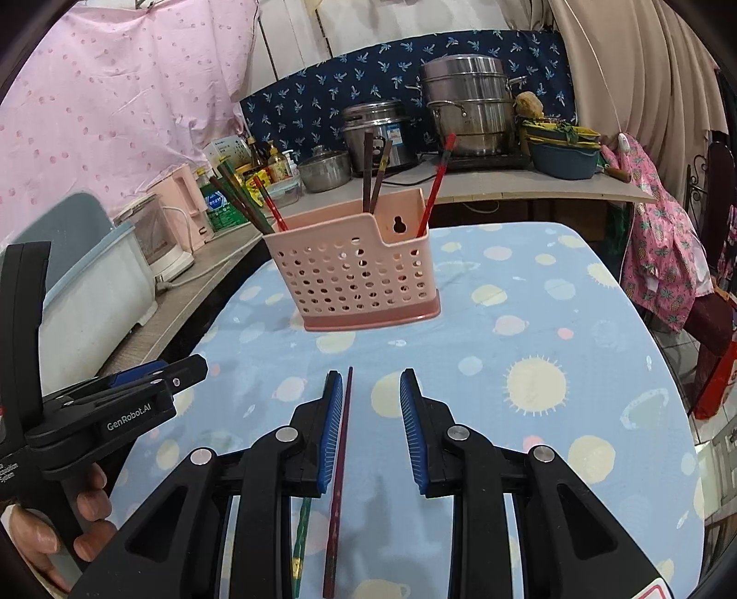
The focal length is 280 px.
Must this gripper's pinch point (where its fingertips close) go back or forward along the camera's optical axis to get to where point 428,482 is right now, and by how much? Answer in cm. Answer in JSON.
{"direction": "back", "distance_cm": 6.6}

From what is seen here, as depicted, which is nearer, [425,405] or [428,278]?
[425,405]

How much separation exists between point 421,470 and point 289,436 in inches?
1.55

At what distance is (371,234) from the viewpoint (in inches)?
11.14

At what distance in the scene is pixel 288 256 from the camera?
316 millimetres

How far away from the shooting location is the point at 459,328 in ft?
1.040

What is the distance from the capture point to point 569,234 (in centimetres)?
41.8

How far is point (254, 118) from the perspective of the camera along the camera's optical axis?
103.0 cm

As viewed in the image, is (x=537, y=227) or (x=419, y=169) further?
(x=419, y=169)

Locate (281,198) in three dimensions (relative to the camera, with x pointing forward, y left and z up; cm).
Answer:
(84.2, 28.6, 35.9)

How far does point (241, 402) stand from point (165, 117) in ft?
3.320

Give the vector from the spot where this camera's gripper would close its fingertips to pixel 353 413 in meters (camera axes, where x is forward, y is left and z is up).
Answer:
(0.138, 0.018, -0.064)

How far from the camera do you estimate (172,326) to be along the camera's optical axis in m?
0.387

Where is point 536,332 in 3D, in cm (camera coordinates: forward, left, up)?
(27.7, -18.4, -2.5)

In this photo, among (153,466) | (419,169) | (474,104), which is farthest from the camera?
(419,169)

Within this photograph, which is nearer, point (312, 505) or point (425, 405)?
point (425, 405)

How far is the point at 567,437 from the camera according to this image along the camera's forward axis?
7.10 inches

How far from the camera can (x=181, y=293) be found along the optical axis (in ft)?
1.558

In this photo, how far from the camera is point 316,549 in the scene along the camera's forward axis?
0.539 feet

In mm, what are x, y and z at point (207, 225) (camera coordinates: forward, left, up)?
(723, 483, 251)

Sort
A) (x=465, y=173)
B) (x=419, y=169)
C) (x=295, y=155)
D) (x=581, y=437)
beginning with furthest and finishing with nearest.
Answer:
(x=295, y=155) > (x=419, y=169) > (x=465, y=173) > (x=581, y=437)

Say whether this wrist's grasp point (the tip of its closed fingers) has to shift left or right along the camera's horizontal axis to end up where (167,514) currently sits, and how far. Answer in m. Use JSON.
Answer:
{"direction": "left", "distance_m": 0.052}

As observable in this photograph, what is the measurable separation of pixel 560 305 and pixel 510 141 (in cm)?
66.7

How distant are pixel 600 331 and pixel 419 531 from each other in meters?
0.277

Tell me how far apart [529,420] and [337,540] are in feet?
0.617

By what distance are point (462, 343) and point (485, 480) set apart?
25.2cm

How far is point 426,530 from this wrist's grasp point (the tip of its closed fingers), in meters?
0.138
